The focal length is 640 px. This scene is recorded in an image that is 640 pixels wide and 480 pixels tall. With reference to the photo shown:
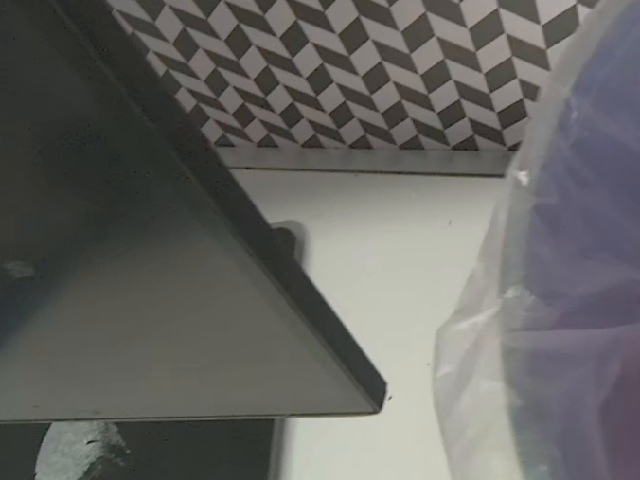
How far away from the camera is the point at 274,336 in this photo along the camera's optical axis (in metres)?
0.183

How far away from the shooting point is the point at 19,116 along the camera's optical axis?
0.462ft

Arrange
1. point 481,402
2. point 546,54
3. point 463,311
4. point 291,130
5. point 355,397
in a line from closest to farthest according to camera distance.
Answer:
1. point 481,402
2. point 463,311
3. point 355,397
4. point 546,54
5. point 291,130

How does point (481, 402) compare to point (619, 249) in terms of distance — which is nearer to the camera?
point (481, 402)

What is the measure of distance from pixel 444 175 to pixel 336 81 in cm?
10.7

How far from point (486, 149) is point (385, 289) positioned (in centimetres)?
13.5

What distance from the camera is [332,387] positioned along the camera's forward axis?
19.8 centimetres

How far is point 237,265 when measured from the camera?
162 mm

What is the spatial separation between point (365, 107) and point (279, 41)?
0.267ft

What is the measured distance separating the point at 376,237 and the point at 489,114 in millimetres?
123

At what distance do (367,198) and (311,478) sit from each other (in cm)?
20.2

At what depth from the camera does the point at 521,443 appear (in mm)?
113

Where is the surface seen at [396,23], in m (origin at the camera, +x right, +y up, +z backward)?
(0.054, 0.133, -0.412)

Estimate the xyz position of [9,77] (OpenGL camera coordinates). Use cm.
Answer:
(-5.6, 2.9, -13.3)

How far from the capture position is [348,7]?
0.412 meters

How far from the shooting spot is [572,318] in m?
0.140

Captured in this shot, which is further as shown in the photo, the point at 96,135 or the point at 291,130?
the point at 291,130

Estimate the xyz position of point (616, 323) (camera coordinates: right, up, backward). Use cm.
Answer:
(7.6, -2.0, -15.0)

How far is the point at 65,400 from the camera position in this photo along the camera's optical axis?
10.01 inches

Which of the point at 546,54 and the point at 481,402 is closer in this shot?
the point at 481,402

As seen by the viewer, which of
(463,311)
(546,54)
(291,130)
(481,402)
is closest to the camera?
(481,402)

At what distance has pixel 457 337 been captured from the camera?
14.0cm

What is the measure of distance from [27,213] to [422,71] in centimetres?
32.7
